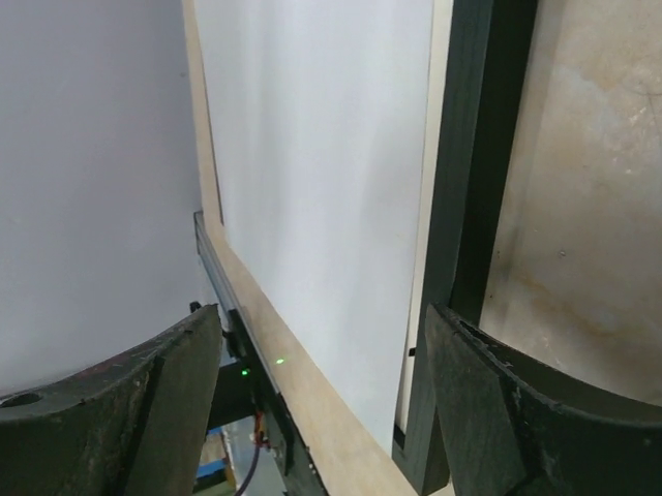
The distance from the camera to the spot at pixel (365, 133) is 19.7 cm.
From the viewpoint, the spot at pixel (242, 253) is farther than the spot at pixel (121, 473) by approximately 39.1 cm.
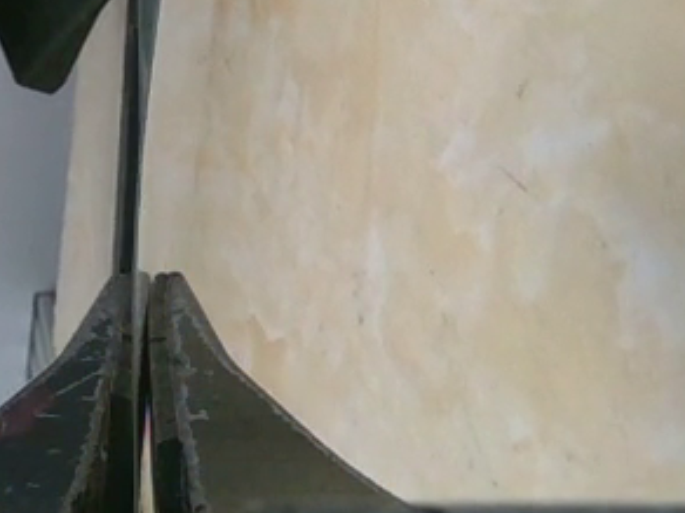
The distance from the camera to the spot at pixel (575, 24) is 16.9 cm.
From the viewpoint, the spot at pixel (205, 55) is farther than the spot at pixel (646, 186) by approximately 19.3 cm.
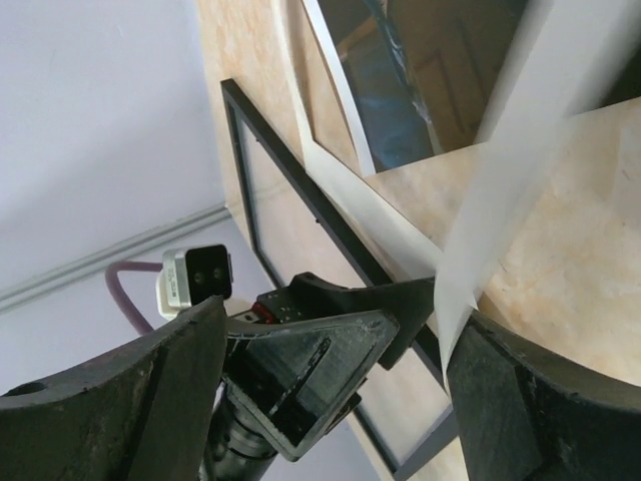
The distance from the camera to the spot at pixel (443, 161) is 23.1 cm.
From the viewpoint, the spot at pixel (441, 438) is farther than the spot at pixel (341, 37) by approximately 10.2 cm.
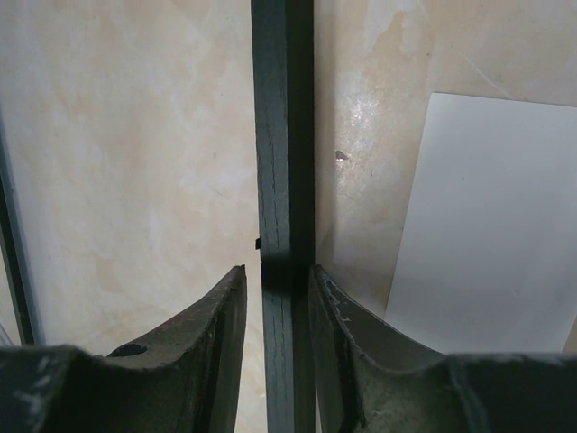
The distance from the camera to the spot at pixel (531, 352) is 10.9 cm.
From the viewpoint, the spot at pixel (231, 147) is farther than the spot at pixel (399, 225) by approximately 4.0 cm.
